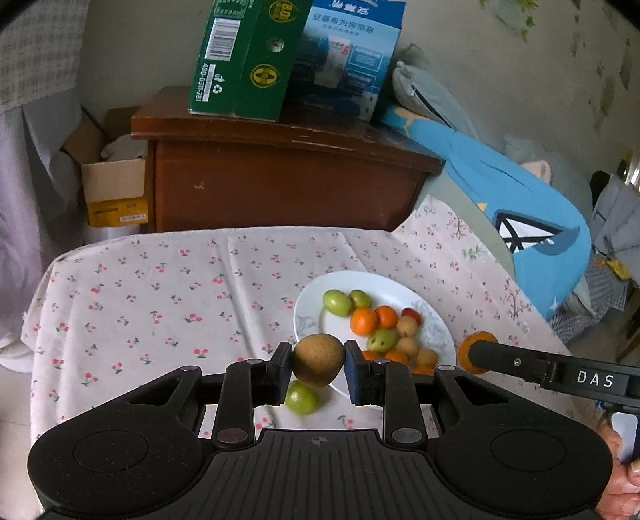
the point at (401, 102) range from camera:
580mm
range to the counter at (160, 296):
299mm
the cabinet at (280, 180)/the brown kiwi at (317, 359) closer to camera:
the brown kiwi
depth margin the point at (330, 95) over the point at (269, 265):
155mm
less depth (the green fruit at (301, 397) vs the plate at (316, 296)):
the green fruit
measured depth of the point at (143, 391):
75mm
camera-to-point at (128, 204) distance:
451mm
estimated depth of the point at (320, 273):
406mm
